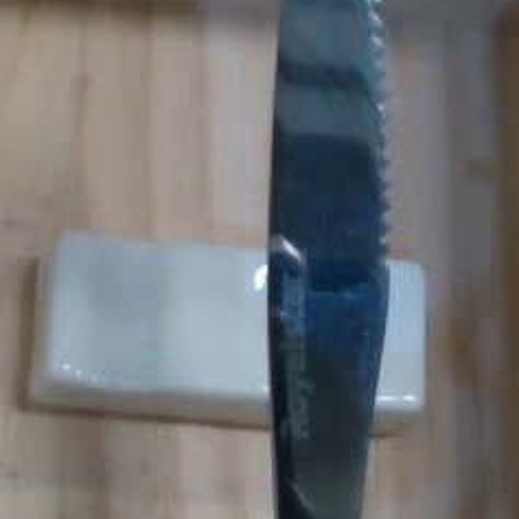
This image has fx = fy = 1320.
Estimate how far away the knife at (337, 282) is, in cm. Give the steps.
True size ≈ 1.5 cm
Opposite edges: (268, 282), (386, 282)
Size in pixels = 386 - 268 = 118 px
Depth = focal length · true size / size in pixels = 1320 · 1.5 / 118 = 16.8 cm
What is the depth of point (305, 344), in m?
0.168
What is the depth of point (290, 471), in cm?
17.2
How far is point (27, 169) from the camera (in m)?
0.277
